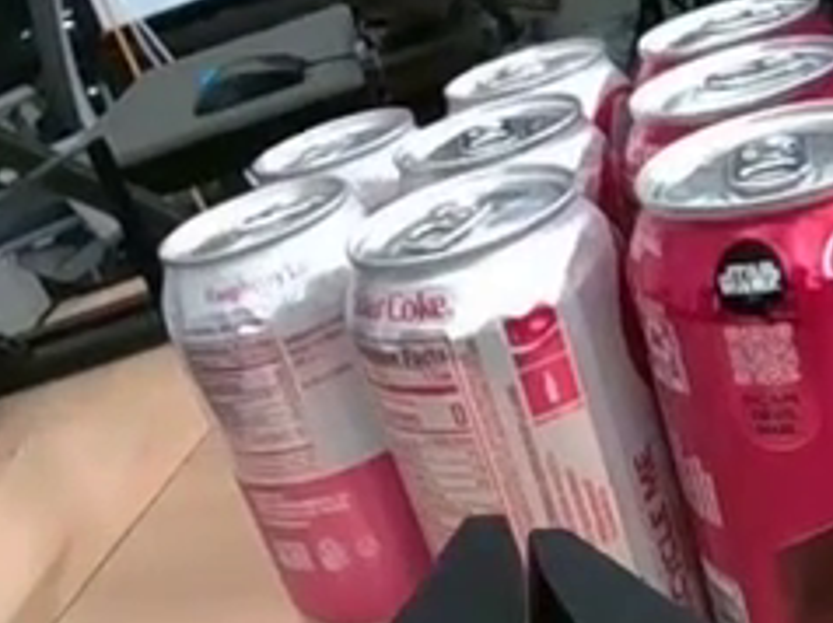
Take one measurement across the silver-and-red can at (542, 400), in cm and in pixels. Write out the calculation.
Real size ≈ 5.7 cm
Edges: (390, 439), (638, 377)
Size in pixels = sqrt((638 - 390)^2 + (439 - 377)^2) = 256 px
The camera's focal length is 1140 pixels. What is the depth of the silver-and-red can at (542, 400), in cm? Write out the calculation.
Depth = focal length * real size / size in pixels = 1140 * 5.7 / 256 = 25.4 cm
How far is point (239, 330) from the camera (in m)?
0.287
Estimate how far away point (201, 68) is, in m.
1.453
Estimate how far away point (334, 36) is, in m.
1.265
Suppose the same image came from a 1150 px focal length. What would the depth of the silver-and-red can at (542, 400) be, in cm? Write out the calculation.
Depth = focal length * real size / size in pixels = 1150 * 5.7 / 256 = 25.6 cm
